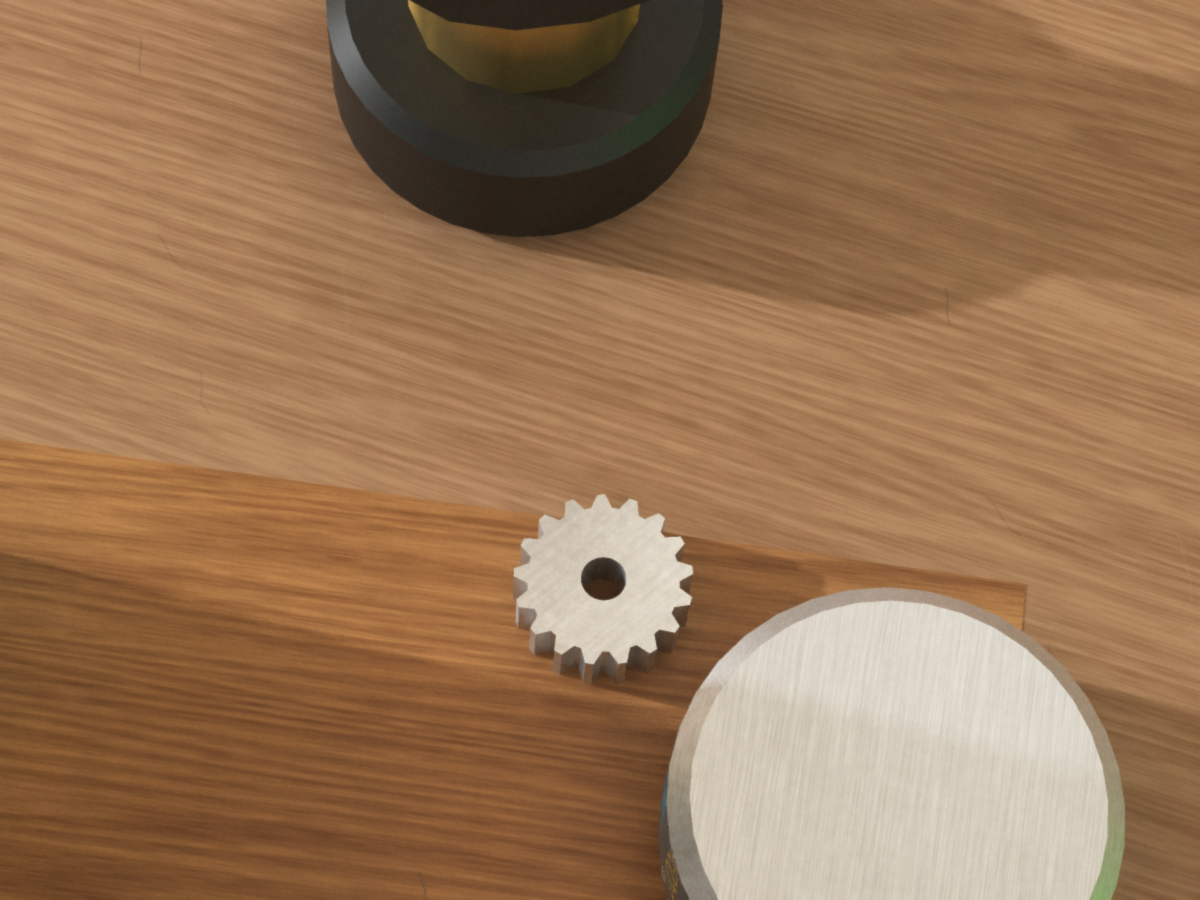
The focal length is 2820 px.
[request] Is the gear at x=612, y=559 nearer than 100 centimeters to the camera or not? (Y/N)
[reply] Y.
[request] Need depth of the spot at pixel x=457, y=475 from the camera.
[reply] Approx. 57.4 centimeters.
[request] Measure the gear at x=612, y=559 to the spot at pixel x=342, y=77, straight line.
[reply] Approx. 11.4 centimeters.
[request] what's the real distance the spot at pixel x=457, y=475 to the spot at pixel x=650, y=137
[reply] Approx. 7.9 centimeters.
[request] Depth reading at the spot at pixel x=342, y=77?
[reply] Approx. 57.6 centimeters.
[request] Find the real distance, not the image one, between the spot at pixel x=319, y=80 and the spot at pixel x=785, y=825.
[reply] Approx. 19.9 centimeters.
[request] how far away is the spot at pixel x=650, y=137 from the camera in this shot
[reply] Approx. 56.9 centimeters.
